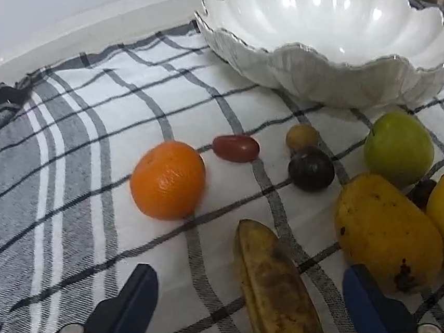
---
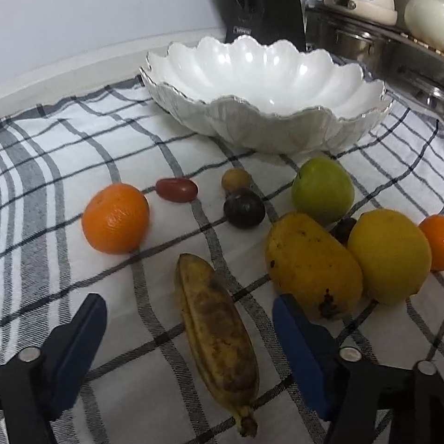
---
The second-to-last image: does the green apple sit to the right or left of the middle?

right

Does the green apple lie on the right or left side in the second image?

right

